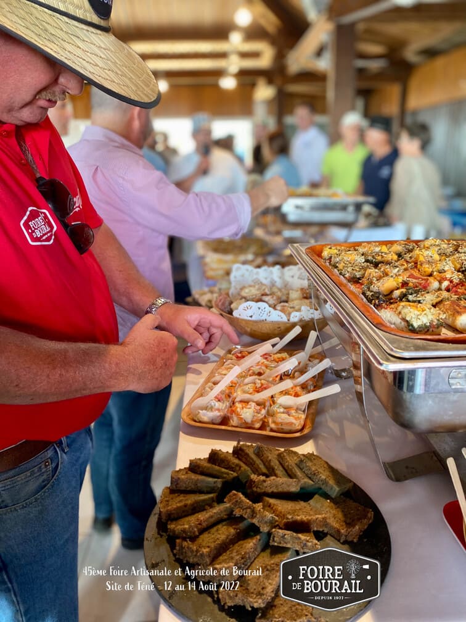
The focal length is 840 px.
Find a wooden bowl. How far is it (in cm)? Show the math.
Pixel: (270, 327)
Opposite edges: (216, 310), (323, 327)
Span in pixels = sqrt((323 - 216)**2 + (327 - 310)**2) = 108 px
True span ~ 25.0 cm
Depth = focal length * true span / span in pixels = 840 * 25.0 / 108 = 194.4 cm
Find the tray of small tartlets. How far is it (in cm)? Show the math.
Pixel: (261, 392)
Opposite edges: (182, 408), (336, 385)
Span in pixels = sqrt((336 - 182)**2 + (408 - 385)**2) = 156 px
True span ~ 29.9 cm
Depth = focal length * true span / span in pixels = 840 * 29.9 / 156 = 161.0 cm
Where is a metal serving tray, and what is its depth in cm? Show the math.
Pixel: (323, 210)
Opposite edges: (282, 211), (373, 200)
Span in pixels = sqrt((373 - 282)**2 + (211 - 200)**2) = 92 px
True span ~ 36.3 cm
Depth = focal length * true span / span in pixels = 840 * 36.3 / 92 = 331.4 cm
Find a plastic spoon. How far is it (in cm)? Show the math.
Pixel: (307, 397)
Opposite edges: (278, 403), (339, 388)
Span in pixels = sqrt((339 - 278)**2 + (403 - 388)**2) = 63 px
True span ~ 11.9 cm
Depth = focal length * true span / span in pixels = 840 * 11.9 / 63 = 158.7 cm
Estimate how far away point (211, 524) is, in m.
1.338
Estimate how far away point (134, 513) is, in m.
2.293
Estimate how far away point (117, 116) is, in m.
2.126
